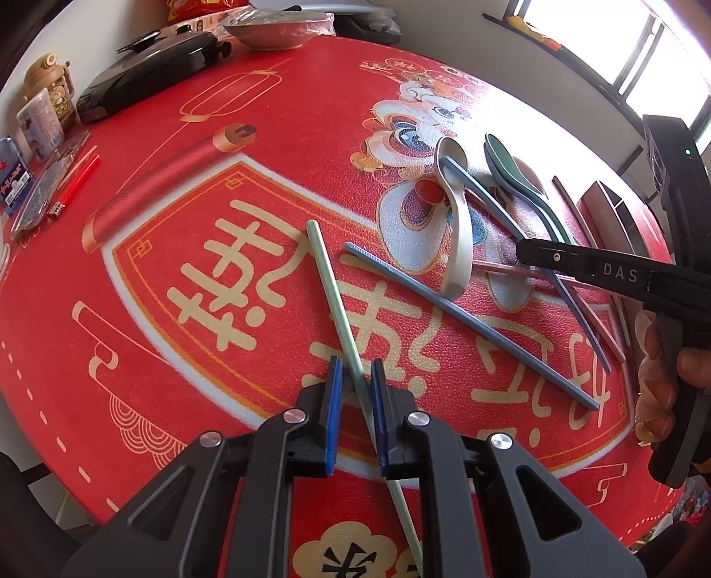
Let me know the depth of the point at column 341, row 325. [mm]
Roughly 137 millimetres from the viewpoint.
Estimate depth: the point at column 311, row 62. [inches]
I'd estimate 11.7 inches.
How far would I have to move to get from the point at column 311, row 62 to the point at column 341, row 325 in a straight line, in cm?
I get 40.2 centimetres.
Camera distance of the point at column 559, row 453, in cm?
I'd say 12.2 centimetres.
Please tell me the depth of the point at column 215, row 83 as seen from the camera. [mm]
243 millimetres.
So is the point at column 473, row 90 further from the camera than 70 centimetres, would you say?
nope
